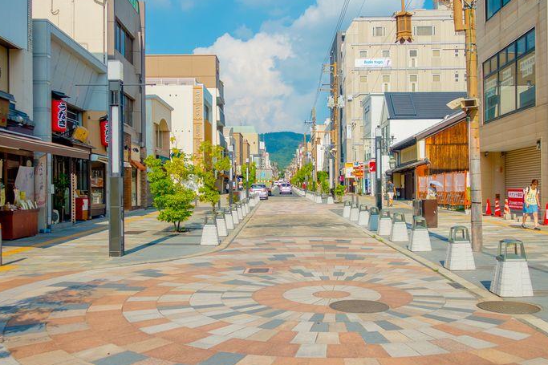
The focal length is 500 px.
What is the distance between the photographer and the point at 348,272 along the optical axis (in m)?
11.2

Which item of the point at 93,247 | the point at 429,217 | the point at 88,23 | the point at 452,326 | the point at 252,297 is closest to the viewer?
the point at 452,326

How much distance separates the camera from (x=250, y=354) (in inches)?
223

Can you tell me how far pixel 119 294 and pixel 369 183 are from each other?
6785 cm

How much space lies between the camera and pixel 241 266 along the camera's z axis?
1214 centimetres

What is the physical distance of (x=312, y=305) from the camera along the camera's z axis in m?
8.03

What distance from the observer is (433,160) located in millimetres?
40852

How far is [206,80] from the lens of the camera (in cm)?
7881

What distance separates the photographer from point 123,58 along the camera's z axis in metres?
35.9

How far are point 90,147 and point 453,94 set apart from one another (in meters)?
48.3

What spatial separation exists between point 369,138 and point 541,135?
49.6 metres

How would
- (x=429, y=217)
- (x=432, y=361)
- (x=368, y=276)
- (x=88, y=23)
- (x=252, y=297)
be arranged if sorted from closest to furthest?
1. (x=432, y=361)
2. (x=252, y=297)
3. (x=368, y=276)
4. (x=429, y=217)
5. (x=88, y=23)

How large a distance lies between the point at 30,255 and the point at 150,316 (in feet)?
28.7

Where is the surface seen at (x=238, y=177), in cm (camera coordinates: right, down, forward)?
(-548, -71, 7829)

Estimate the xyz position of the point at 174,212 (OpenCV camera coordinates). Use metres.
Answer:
(-3.97, 1.23, 20.05)

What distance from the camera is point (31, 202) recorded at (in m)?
20.3

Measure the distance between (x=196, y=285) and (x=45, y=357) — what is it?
168 inches

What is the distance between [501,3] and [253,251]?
20012 millimetres

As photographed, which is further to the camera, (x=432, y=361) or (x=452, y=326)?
(x=452, y=326)

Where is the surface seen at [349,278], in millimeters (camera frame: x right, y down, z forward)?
(1585, 2023, 10381)

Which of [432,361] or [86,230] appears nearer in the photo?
[432,361]

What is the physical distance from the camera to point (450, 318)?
712cm

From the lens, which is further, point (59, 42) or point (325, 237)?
point (59, 42)
